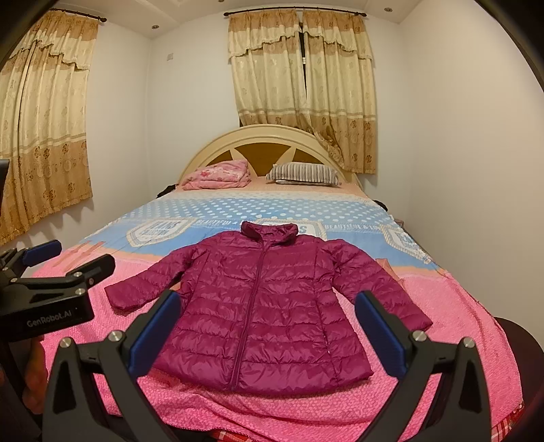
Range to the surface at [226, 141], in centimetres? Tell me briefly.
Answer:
I'd estimate 198.0 centimetres.
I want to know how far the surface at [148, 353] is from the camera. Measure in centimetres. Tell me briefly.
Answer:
Depth: 7.5 centimetres.
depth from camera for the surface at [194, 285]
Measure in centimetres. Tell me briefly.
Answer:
Somewhere near 48.4 centimetres.
